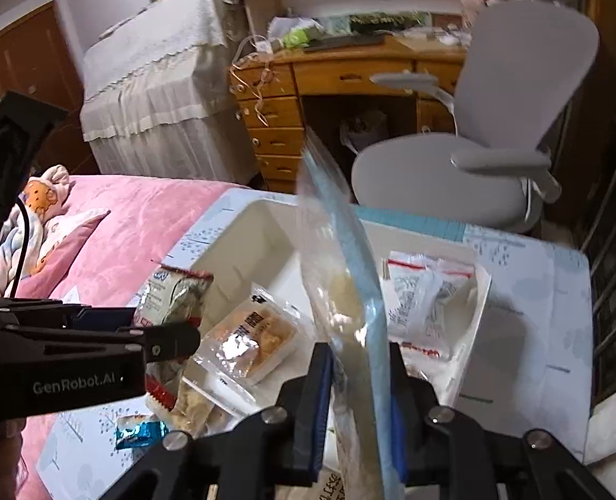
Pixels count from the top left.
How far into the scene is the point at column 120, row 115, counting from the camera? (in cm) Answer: Approx. 171.7 cm
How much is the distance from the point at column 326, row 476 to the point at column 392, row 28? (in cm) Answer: Approx. 159.2 cm
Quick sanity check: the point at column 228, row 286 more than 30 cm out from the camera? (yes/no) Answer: Yes
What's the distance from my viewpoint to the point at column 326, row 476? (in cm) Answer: Approx. 24.6 cm
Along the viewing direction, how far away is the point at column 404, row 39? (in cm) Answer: Approx. 108.7 cm
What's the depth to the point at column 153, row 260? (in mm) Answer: Approx. 757 mm
